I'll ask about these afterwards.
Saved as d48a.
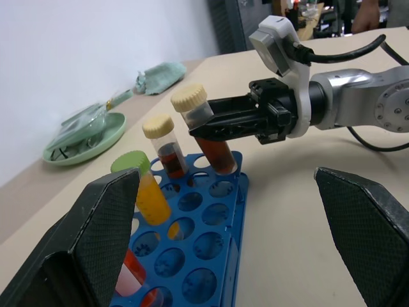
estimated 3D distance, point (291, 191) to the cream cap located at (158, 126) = 16.6 cm.
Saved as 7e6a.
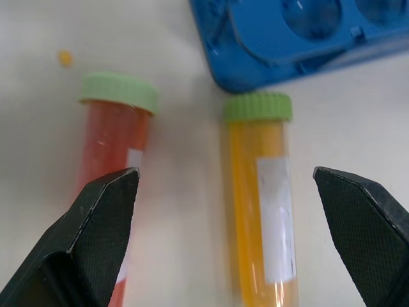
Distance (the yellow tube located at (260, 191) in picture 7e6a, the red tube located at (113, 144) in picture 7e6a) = 6.8 cm.
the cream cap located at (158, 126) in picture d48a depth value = 26.3 cm.
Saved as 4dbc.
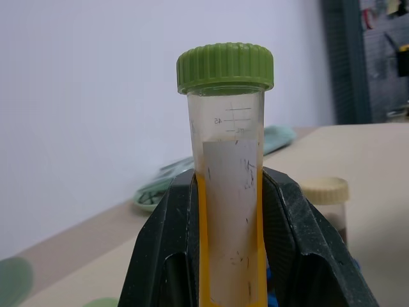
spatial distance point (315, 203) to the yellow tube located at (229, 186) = 11.6 cm.
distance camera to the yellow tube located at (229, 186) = 8.3 cm.
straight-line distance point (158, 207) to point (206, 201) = 1.9 cm.
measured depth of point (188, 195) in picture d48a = 27.5 cm.
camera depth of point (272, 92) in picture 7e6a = 14.5 cm.
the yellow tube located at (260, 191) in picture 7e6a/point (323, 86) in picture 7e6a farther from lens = Point (323, 86) in picture 7e6a.
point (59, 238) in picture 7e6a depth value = 5.9 cm.
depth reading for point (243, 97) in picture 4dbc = 7.9 cm.
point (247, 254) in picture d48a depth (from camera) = 24.4 cm.
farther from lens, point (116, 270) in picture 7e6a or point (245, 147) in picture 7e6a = Point (245, 147) in picture 7e6a.
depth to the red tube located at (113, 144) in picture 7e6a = 10.5 cm.
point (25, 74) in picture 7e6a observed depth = 12.1 cm.
